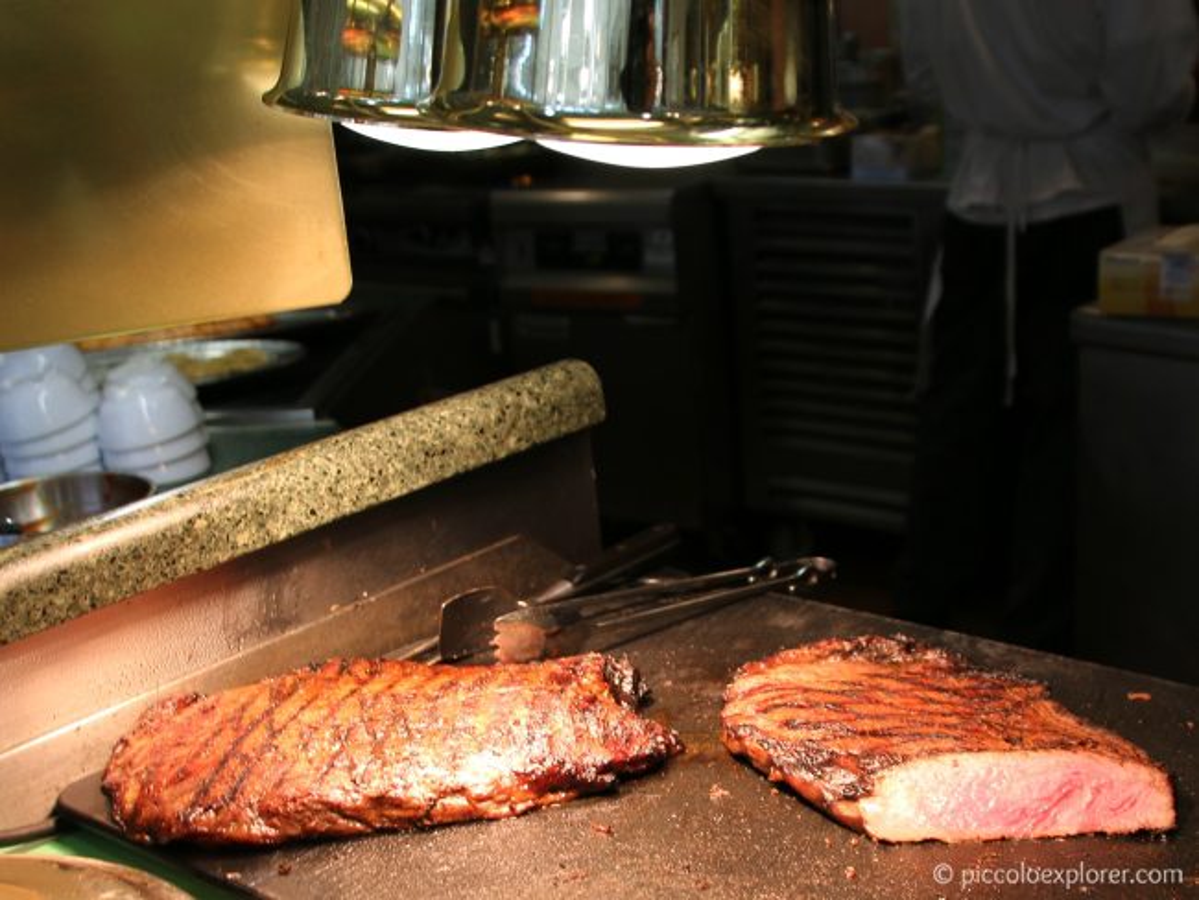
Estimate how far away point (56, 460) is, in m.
2.922
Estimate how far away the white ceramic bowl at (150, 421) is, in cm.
293.9
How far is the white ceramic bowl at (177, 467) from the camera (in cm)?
299.8
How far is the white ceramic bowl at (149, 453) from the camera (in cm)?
296.5
